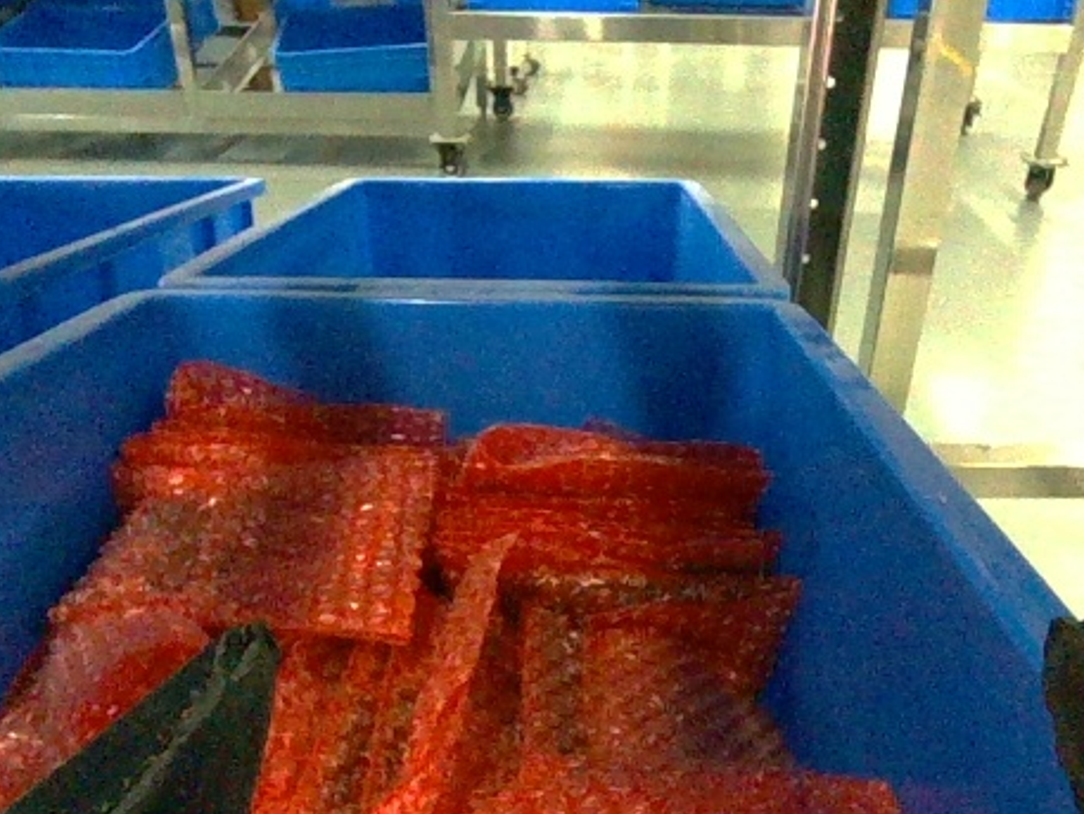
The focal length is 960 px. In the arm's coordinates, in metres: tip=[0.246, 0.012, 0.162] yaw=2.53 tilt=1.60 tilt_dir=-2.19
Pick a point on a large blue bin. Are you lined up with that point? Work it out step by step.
Large blue bin: pixel (949, 599)
Spot straight below the gripper: below the image
Error right in the image ≈ 0.088 m
Error up in the image ≈ 0.119 m
Image right, in the arm's axes = (cos(yaw), sin(yaw)) = (cos(2.53), sin(2.53)) = (-0.819, 0.574)
Image up, in the arm's axes = (-sin(yaw), cos(yaw)) = (-0.574, -0.819)
Move = error right × image right + error up × image up = 0.088 × (-0.819, 0.574) + 0.119 × (-0.574, -0.819) = (-0.140, -0.047) m
Target = tip + move = (0.246, 0.012) + (-0.140, -0.047) = (0.106, -0.035) m
Distance to move = √((-0.140)² + (-0.047)²) = 0.148 m
Lined up (within 0.02 m)? 0.148 ≥ 0.02, so no
